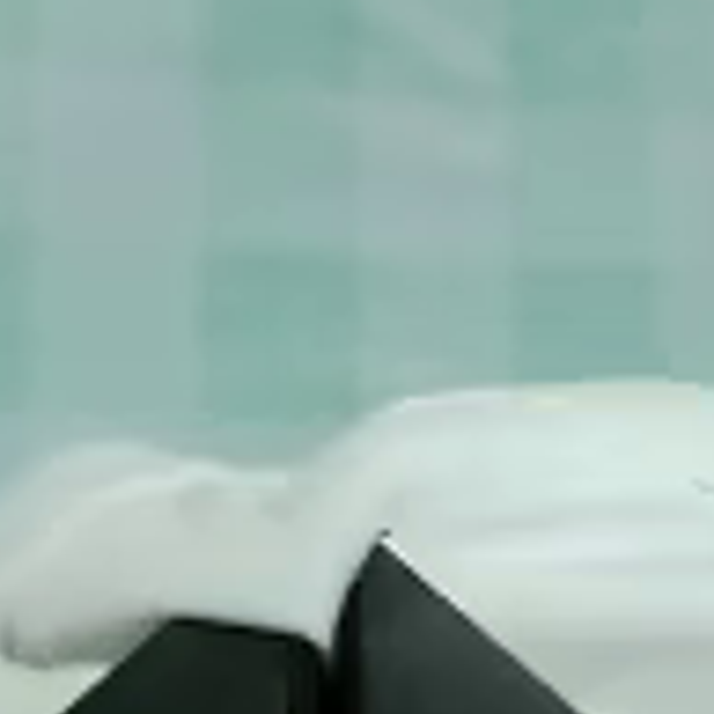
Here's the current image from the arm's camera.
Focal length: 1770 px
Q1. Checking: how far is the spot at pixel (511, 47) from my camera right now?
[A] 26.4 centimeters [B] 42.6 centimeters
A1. [B]

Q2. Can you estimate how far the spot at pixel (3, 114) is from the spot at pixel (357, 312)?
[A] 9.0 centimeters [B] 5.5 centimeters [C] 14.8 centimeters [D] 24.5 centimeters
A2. [A]

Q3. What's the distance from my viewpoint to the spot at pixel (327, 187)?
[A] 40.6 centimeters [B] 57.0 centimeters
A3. [A]

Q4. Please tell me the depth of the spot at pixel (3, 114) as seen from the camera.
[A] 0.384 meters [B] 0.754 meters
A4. [A]

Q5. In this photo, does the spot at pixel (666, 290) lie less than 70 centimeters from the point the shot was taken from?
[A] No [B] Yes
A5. [B]

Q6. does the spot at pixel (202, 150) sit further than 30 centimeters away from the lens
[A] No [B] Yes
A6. [B]

